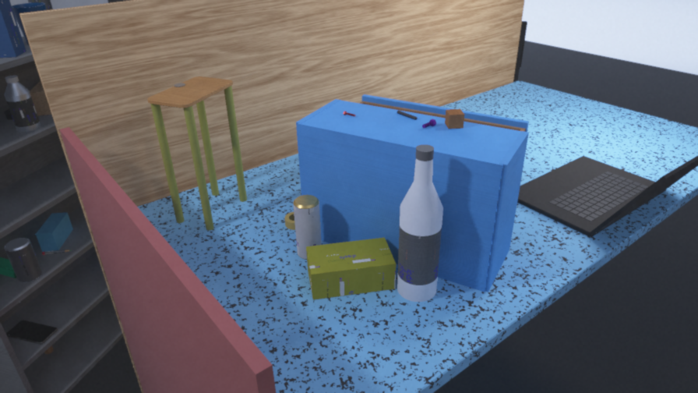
(1) Which one is closer to the lens, the can located at (307, 223) or the laptop located at (594, 192), in this image?
Solution: can
(2) Which one is closer to the lens, point (393, 212) or point (410, 348), in this image?
Solution: point (410, 348)
(3) Which one is closer to the lens, point (82, 297) or the bottle located at (420, 232), in this image?
Solution: bottle located at (420, 232)
(4) Which one is closer to the lens, point (333, 237) or point (413, 238), in this image?
Solution: point (413, 238)
(5) Which one is closer to the lens, point (353, 204) or point (244, 197), in this image?
Solution: point (353, 204)
(6) Please tell me the depth of the box located at (350, 268) as seen from the camera. [cm] Roughly is fine. Digits only.
Solution: 97
(7) Can you estimate how far the can located at (307, 223) is from the laptop located at (594, 192)? [cm] Roughly is fine. Digits only.
Solution: 75
